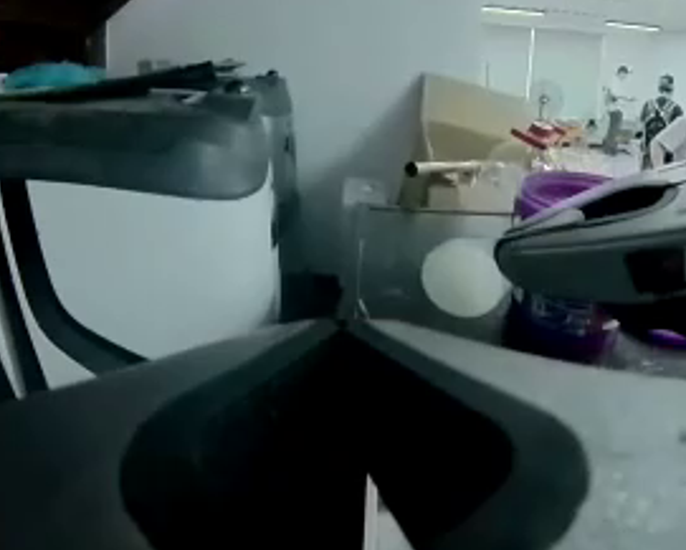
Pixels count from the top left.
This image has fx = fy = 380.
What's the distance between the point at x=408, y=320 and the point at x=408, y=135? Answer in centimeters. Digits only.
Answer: 130.4
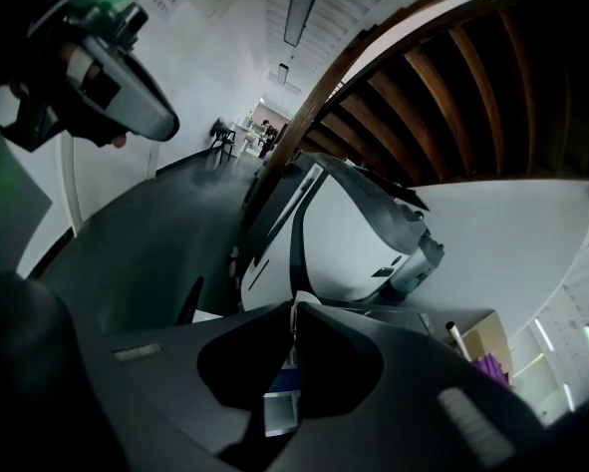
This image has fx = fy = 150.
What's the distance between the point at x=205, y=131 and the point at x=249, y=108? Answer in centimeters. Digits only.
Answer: 235.5
